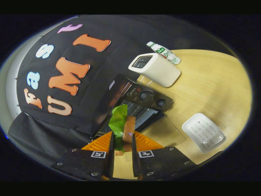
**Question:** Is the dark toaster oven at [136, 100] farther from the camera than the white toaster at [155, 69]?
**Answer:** No.

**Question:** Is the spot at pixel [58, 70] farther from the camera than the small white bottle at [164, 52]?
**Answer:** Yes.

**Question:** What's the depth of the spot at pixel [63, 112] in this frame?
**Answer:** Roughly 66.3 centimetres.

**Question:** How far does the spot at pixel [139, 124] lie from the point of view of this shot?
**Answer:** Roughly 35.1 centimetres.

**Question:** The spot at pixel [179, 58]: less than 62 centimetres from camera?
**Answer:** Yes.

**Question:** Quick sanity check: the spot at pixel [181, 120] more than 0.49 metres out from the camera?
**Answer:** No.

